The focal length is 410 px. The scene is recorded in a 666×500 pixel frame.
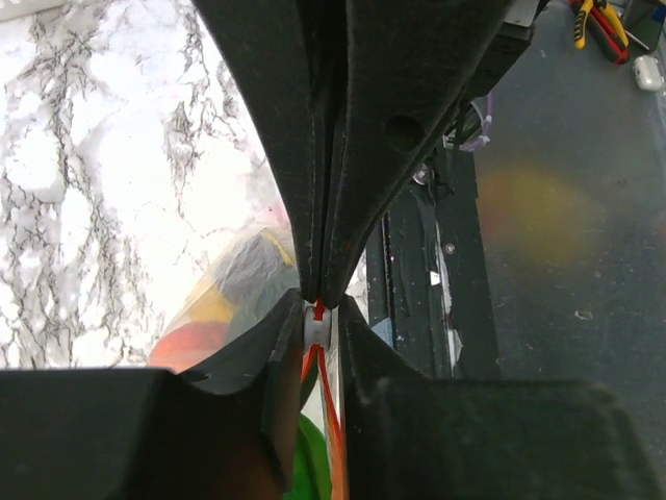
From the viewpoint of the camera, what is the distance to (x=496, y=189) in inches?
20.84

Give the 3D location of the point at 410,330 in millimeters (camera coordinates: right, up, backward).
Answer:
(81, -82, -444)

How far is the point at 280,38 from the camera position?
0.065 meters

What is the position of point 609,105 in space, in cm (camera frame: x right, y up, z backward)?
(43.5, 23.7, -64.1)

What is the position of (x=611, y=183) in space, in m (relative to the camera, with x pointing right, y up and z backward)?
(0.403, 0.104, -0.590)

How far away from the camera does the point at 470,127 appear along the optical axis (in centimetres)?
54.5

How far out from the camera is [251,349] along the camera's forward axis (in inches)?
3.58

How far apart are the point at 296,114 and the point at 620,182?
2.217ft

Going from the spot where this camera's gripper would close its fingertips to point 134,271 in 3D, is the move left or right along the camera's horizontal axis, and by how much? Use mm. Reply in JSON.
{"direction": "left", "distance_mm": 183}

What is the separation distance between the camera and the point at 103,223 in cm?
38.7

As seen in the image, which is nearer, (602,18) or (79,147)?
(79,147)

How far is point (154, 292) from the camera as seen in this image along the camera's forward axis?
1.253 feet

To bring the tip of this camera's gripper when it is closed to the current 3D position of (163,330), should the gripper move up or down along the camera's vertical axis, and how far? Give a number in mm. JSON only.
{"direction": "down", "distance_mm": 51}

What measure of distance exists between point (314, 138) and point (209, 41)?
0.478 metres

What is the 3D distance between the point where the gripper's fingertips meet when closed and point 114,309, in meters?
0.295

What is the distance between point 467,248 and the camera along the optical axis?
490 mm

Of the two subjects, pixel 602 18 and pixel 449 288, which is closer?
pixel 449 288

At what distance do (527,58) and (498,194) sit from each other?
0.254 m

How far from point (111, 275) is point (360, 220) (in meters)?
0.349

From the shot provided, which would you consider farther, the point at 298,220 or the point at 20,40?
the point at 20,40

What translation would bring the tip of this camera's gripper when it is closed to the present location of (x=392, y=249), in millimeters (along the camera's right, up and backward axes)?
(71, 25, -317)

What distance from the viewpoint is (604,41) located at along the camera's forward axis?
2.189 feet

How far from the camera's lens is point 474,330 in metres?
0.461

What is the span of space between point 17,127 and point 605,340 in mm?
698

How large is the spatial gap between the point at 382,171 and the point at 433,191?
16.89 inches

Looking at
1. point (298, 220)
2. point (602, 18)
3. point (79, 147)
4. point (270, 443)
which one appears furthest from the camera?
point (602, 18)

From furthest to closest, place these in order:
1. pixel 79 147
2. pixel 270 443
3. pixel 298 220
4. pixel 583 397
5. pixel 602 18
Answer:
1. pixel 602 18
2. pixel 79 147
3. pixel 298 220
4. pixel 270 443
5. pixel 583 397
